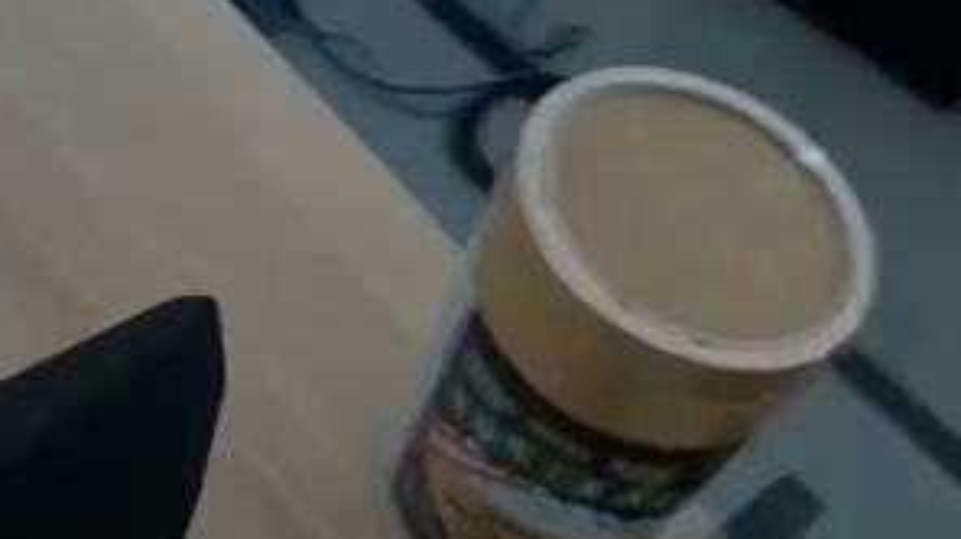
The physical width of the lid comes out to 6 centimeters.
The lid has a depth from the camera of 16 centimeters.
